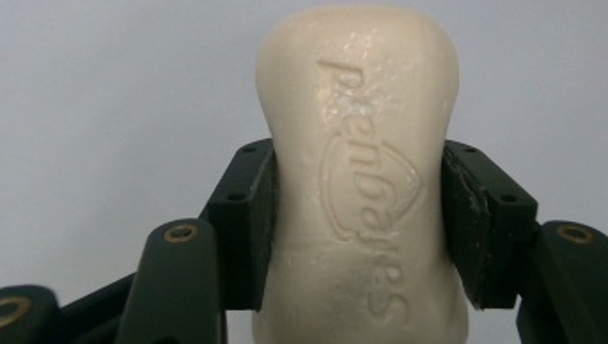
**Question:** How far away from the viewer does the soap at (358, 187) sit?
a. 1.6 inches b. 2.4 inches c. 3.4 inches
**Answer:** c.

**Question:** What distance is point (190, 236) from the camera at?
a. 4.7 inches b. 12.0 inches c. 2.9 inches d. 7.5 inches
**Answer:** c.

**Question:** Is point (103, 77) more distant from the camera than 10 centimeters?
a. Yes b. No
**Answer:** a.

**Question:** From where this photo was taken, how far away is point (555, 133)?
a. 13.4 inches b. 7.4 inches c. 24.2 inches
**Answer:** b.

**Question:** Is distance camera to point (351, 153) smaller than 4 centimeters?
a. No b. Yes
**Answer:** a.

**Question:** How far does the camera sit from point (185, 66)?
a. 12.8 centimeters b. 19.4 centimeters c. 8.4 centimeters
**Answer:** b.

